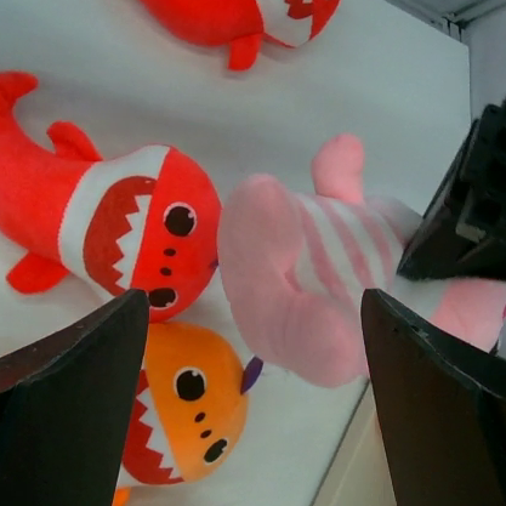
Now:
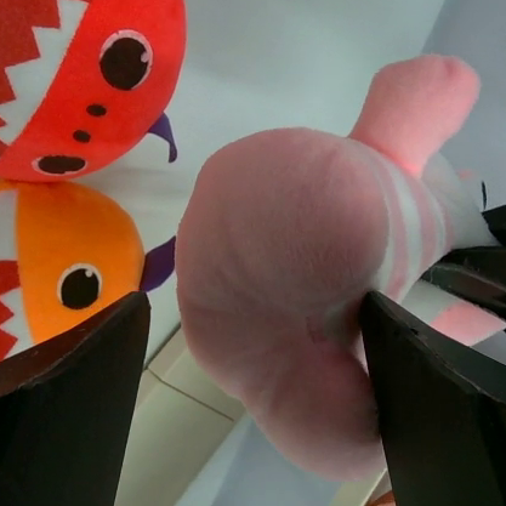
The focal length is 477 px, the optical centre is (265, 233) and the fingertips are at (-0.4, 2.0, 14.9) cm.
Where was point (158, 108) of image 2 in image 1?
[209, 245]
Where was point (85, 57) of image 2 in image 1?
[155, 222]
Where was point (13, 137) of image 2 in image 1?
[129, 283]
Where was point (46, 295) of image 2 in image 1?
[167, 391]
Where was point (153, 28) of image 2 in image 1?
[191, 197]
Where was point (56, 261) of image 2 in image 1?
[170, 366]
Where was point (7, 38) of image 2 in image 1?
[114, 224]
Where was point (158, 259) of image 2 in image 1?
[251, 368]
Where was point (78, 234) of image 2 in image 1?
[184, 347]
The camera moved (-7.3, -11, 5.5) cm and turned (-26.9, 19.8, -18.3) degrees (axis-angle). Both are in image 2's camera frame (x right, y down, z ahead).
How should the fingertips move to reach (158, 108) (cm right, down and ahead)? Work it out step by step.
Match in image 1: (209, 245)
Lens distortion: small
Corrected for the turn = (209, 245) rotated by (26.9, -19.8, 18.3) degrees = (49, -61)
Disparity in y = -61 - 108 = -169 px
Pixels from centre = -61 - 233 = -294 px
Depth = (focal length · move down - pixels from centre · move ahead) / disparity = (477 · (-11) - (-294) · 5.5) / (-169) = (-5247 - (-1617)) / (-169) = -3630 / (-169) = 21.5 cm
Right of the camera = (x - centre x) · depth / focal length = (158 - 265) · 21.5 / 477 = -4.8 cm
Down from the camera = (y - centre y) · depth / focal length = (108 - 233) · 21.5 / 477 = -5.6 cm
From the fingertips = (right, down, depth) - fingertips = (-4.8, -5.6, 21.5) - (-0.4, 2.0, 14.9) = (-4.4, -7.6, 6.6) cm
Would the fingertips close on that exact spot? no
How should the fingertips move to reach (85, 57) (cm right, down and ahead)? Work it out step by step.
Match in image 1: (155, 222)
Lens distortion: small
Corrected for the turn = (155, 222) rotated by (26.9, -19.8, 18.3) degrees = (-24, -129)
Disparity in y = -129 - 57 = -186 px
Pixels from centre = -129 - 233 = -362 px
Depth = (focal length · move down - pixels from centre · move ahead) / disparity = (477 · (-11) - (-362) · 5.5) / (-186) = (-5247 - (-1991)) / (-186) = -3256 / (-186) = 17.5 cm
Right of the camera = (x - centre x) · depth / focal length = (85 - 265) · 17.5 / 477 = -6.6 cm
Down from the camera = (y - centre y) · depth / focal length = (57 - 233) · 17.5 / 477 = -6.5 cm
From the fingertips = (right, down, depth) - fingertips = (-6.6, -6.5, 17.5) - (-0.4, 2.0, 14.9) = (-6.2, -8.5, 2.6) cm
Would the fingertips close on that exact spot? no
